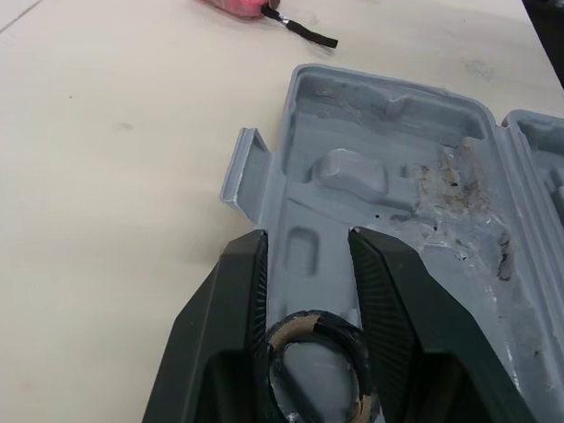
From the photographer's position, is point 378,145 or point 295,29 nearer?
point 378,145

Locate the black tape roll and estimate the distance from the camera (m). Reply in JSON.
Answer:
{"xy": [312, 357], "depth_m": 0.130}

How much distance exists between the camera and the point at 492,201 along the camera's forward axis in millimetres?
182

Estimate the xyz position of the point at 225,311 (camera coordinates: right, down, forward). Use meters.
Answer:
(-0.010, 0.018, 0.065)

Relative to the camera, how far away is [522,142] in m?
0.20

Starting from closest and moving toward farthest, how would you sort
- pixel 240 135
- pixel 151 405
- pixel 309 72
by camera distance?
1. pixel 151 405
2. pixel 240 135
3. pixel 309 72

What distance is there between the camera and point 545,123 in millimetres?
214

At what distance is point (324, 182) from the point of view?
175 millimetres

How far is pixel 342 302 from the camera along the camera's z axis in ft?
0.47

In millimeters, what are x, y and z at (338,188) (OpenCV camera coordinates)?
(27, -11, 174)

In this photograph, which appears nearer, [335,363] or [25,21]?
[335,363]

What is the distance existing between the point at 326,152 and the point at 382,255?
0.12 m

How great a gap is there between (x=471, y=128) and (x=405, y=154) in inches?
1.94

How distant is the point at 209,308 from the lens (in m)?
0.07

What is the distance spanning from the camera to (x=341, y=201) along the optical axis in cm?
17.2

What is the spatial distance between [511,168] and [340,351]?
14.0 cm

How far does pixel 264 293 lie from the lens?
3.22 inches

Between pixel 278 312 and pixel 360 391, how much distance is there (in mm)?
39
